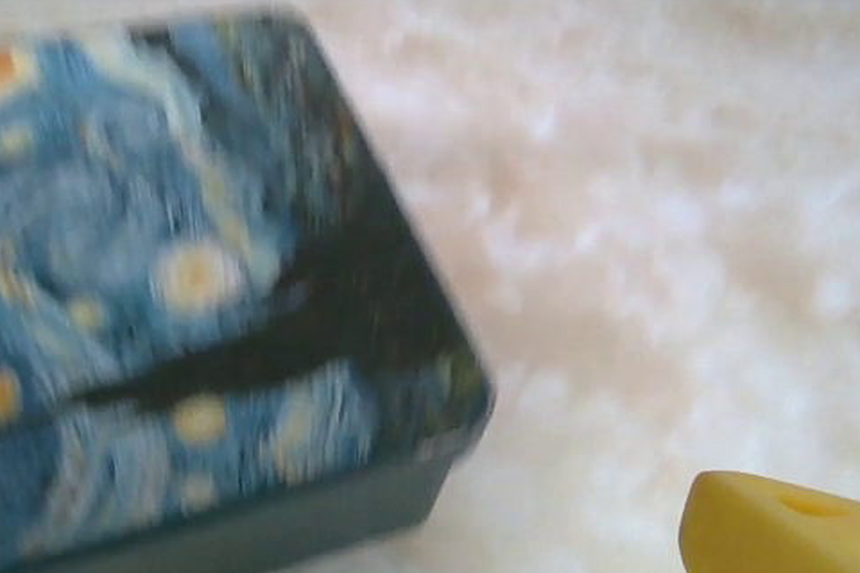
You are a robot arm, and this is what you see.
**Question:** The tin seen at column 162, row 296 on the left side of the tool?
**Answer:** Yep.

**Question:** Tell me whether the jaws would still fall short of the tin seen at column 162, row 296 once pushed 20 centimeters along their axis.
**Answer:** Nope.

